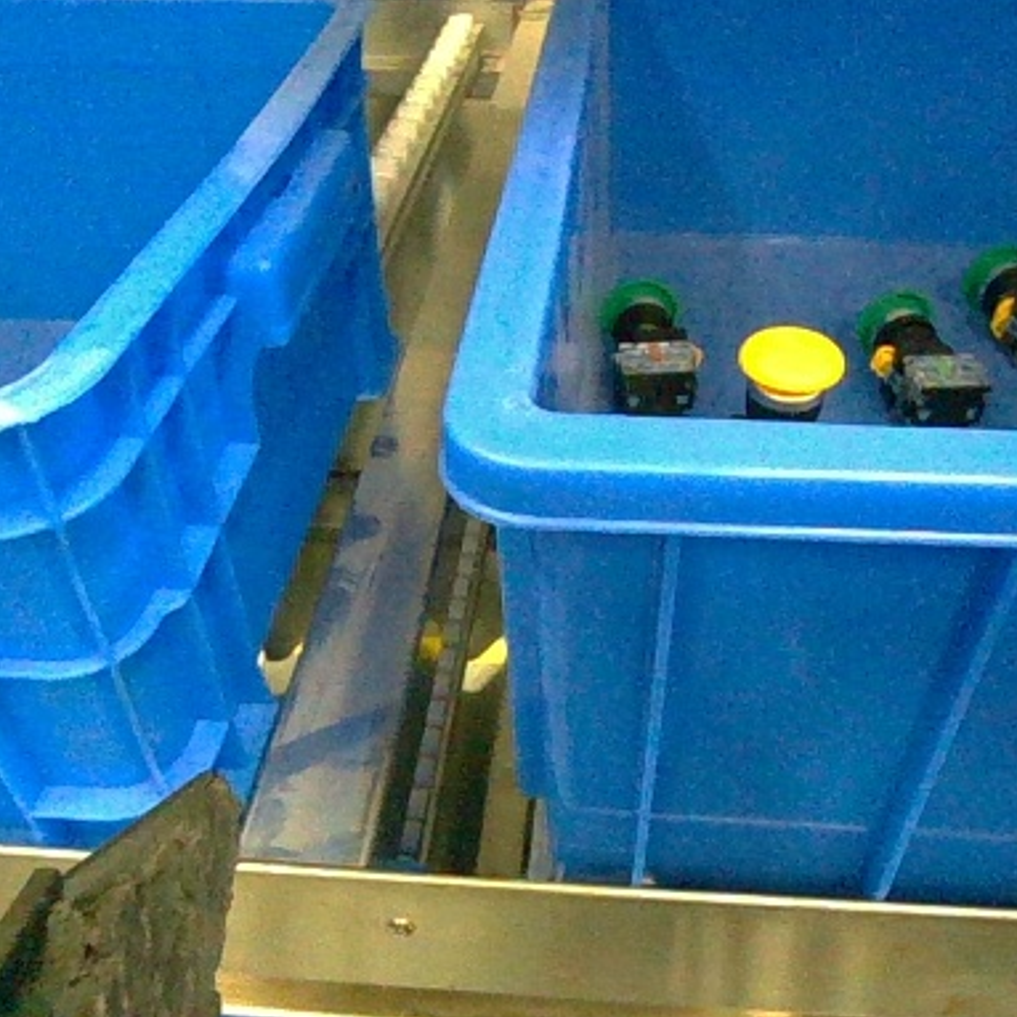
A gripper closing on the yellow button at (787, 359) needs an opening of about 0.043 m.
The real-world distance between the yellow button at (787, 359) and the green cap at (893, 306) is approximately 0.129 m.
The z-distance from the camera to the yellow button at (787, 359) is 0.436 m.
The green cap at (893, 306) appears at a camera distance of 0.531 m.
